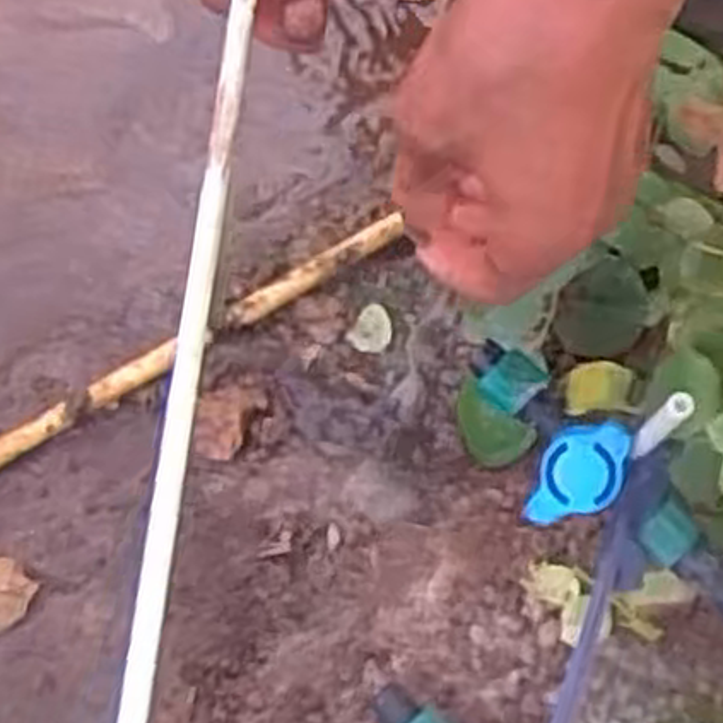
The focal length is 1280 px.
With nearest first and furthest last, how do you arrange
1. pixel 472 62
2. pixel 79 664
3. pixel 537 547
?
pixel 472 62
pixel 537 547
pixel 79 664

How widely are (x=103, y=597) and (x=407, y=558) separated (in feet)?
0.554

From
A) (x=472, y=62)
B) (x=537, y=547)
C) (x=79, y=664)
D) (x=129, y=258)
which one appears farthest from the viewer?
(x=129, y=258)

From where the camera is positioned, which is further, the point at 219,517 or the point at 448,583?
the point at 219,517

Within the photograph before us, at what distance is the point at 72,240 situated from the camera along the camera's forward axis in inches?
29.83

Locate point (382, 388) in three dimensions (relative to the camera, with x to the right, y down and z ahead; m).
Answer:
(0.011, 0.015, 0.698)

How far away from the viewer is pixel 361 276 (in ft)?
2.407

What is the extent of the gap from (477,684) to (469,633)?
1.04 inches

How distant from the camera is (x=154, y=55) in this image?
800 mm

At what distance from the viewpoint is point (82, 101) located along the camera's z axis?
2.570 feet

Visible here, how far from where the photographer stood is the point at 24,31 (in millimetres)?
789

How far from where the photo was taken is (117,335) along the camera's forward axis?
29.04 inches

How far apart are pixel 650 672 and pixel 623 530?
101mm

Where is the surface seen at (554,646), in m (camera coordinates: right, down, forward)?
(0.085, 0.125, 0.556)

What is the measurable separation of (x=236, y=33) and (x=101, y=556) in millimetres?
350

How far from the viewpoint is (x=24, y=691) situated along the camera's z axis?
2.144 feet

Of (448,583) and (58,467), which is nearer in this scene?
(448,583)

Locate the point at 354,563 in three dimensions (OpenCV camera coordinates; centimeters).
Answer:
(-0.3, 10.2, 64.3)

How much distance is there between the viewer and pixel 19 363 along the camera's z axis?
2.378 ft

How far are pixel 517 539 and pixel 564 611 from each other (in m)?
0.055

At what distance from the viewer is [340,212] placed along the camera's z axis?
0.758 metres

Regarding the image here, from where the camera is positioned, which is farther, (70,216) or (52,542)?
(70,216)

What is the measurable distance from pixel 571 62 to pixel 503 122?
1.00 inches
